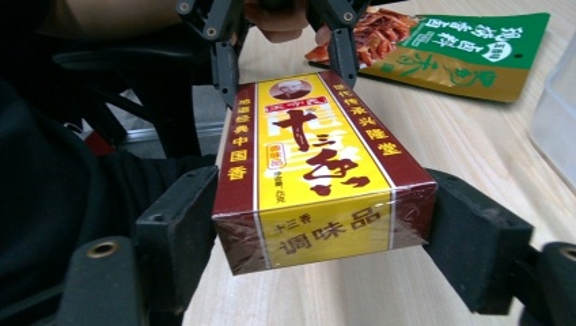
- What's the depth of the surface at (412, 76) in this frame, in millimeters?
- approximately 313 mm
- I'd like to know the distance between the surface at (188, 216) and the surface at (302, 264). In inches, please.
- approximately 1.7 in
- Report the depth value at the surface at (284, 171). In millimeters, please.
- approximately 97 mm
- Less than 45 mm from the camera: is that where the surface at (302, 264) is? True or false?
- false
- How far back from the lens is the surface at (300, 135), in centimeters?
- approximately 11.5 cm
